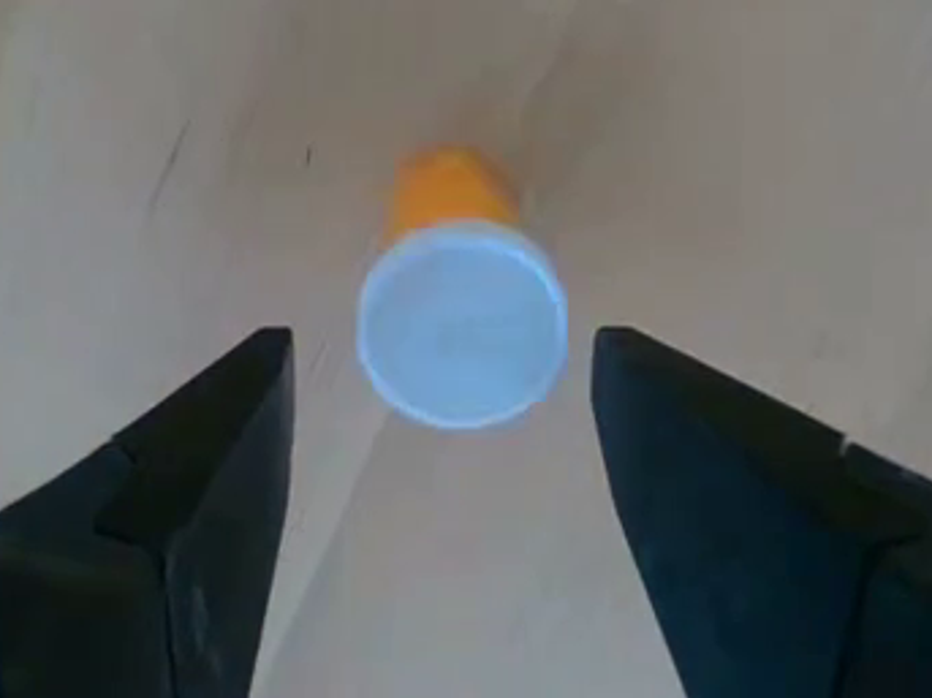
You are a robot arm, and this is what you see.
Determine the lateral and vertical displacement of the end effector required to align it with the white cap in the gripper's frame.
Move 3 mm to the right and 10 mm up to align with the white cap.
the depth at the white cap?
The camera is 104 mm from the white cap.
